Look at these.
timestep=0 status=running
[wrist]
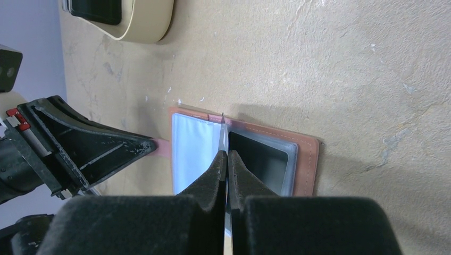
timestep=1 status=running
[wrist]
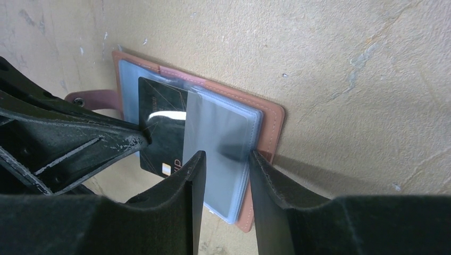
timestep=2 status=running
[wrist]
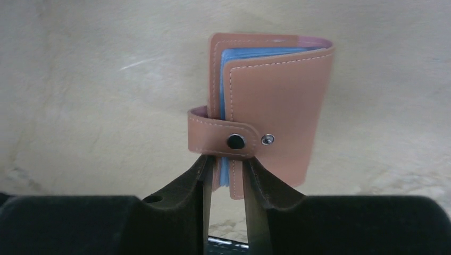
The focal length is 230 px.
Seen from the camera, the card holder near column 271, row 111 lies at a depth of 5.2 inches.
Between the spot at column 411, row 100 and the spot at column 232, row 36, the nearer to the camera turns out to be the spot at column 232, row 36.
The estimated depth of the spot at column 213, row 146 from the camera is 5.2 inches.
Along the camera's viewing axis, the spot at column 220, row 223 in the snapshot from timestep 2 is 9.4 inches out.
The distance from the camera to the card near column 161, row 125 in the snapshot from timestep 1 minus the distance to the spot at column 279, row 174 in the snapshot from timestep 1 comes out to 3.2 inches.
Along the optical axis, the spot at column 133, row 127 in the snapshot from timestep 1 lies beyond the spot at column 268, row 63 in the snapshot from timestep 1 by 2.4 inches.
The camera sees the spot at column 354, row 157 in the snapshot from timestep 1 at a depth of 4.7 inches.
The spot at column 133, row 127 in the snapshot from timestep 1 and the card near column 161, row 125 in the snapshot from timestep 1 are 1.1 inches apart.
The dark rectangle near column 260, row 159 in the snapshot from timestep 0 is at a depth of 6.8 inches.
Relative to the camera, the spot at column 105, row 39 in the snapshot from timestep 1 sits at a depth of 8.2 inches.
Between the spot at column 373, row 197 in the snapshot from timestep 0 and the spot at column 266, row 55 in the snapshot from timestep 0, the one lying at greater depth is the spot at column 266, row 55 in the snapshot from timestep 0.
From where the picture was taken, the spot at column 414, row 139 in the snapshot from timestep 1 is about 4.0 inches away.
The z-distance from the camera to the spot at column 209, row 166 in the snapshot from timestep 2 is 4.8 inches.
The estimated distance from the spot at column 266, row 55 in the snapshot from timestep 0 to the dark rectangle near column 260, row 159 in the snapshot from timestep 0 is 3.0 inches.
